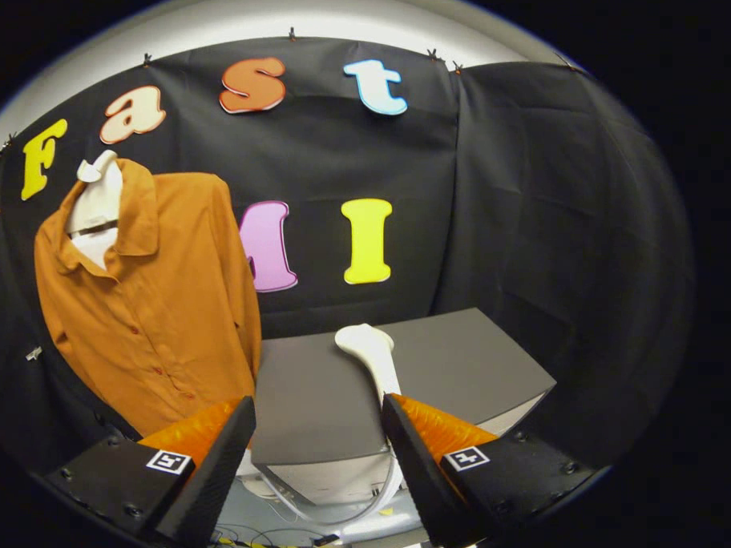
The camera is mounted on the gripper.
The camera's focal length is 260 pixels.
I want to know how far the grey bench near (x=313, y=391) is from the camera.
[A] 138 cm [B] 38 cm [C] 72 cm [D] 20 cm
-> B
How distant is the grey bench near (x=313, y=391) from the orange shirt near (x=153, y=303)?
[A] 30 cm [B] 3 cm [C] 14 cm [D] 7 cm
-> A
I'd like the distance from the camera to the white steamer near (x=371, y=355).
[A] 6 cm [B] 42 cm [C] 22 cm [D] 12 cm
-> B
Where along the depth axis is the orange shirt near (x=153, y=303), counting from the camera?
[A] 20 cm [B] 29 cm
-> B
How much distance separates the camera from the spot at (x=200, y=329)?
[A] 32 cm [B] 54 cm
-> A
